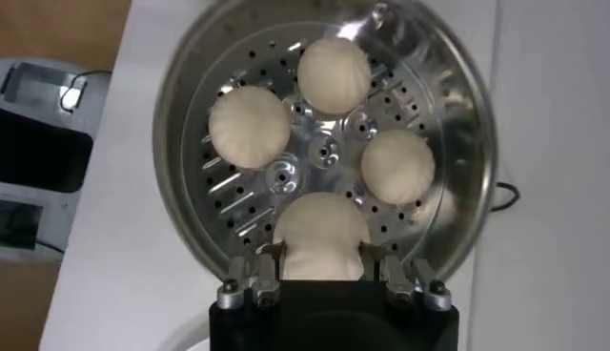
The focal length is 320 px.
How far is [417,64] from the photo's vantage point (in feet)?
1.083

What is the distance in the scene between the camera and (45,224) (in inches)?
33.95

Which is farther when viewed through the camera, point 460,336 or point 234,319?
point 460,336

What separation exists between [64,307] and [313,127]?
0.389 m

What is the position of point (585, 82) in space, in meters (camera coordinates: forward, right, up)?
(0.567, 0.501, 0.174)

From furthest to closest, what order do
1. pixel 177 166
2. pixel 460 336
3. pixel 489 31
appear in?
pixel 489 31
pixel 460 336
pixel 177 166

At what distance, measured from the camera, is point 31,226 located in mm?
863

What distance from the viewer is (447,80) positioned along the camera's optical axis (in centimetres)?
31.0

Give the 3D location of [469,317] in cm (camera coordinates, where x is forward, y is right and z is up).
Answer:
(49.7, 25.5, -21.8)

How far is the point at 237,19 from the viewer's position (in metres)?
0.291

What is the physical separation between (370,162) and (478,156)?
100 millimetres

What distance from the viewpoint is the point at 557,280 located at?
50.5 centimetres

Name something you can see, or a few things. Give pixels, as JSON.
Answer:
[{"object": "held baozi", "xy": [321, 235]}]

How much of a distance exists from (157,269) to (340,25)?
0.382 m

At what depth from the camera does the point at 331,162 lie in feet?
1.089

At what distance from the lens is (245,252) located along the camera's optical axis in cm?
30.3

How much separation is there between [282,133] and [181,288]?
0.272 m

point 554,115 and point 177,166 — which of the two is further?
point 554,115
